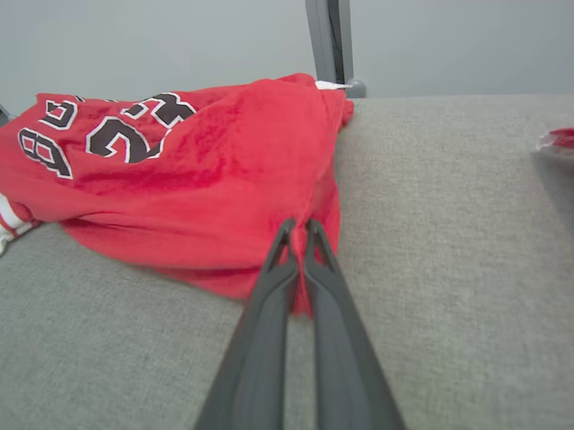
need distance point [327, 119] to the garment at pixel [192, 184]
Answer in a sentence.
As the crow flies, point [327, 119] to the garment at pixel [192, 184] is 102 mm.
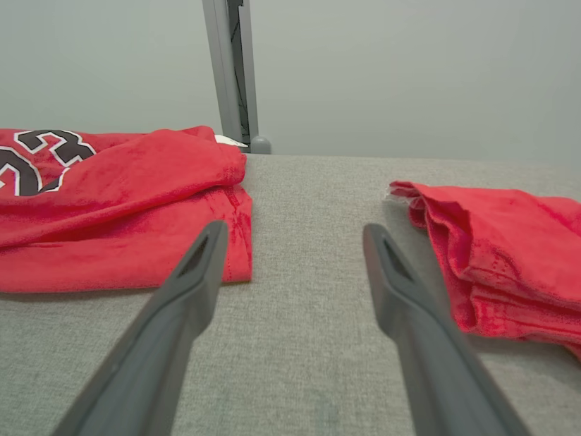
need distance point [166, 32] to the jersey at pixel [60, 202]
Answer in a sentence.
As the crow flies, point [166, 32] to the jersey at pixel [60, 202] is 437 mm.
